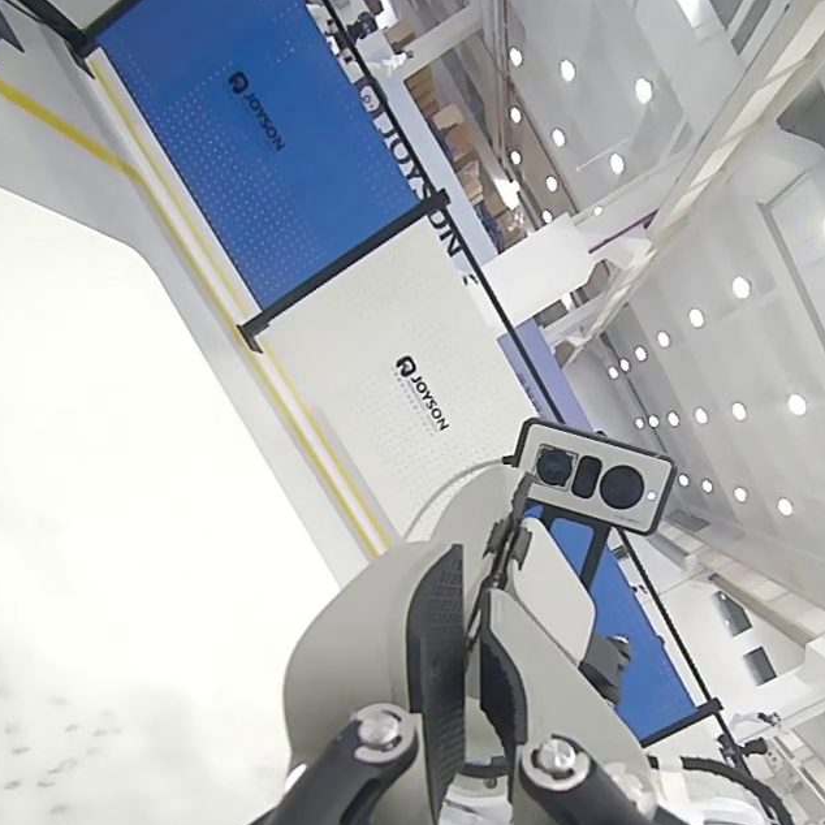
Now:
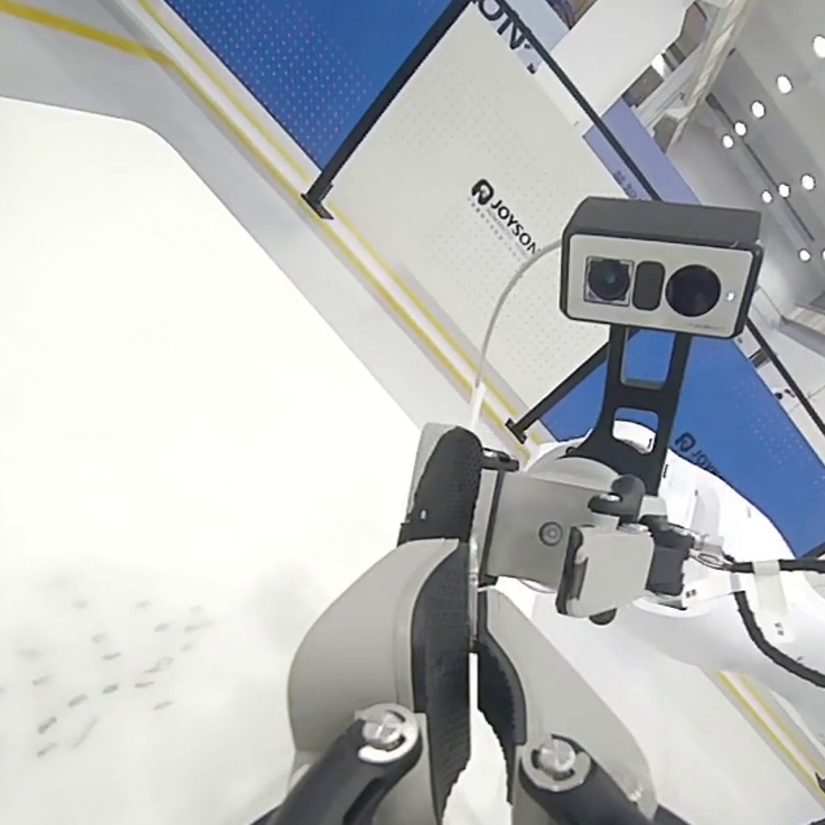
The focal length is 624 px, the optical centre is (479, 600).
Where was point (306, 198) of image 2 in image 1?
[241, 329]
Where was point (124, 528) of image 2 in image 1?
[54, 623]
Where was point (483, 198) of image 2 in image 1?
[405, 371]
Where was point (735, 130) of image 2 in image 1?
[620, 365]
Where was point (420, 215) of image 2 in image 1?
[346, 370]
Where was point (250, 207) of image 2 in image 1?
[186, 323]
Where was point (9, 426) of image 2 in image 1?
out of view
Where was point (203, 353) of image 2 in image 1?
[153, 467]
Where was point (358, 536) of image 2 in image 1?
[263, 663]
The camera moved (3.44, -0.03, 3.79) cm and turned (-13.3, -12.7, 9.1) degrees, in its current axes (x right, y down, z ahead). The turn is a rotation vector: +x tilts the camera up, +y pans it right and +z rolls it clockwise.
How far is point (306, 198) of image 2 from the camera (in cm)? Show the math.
In image 1: (241, 329)
Lens distortion: too large to triangulate
Depth ≈ 279.7 cm
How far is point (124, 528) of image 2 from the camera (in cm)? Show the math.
In image 1: (54, 623)
Lens distortion: too large to triangulate
Depth ≈ 30.9 cm
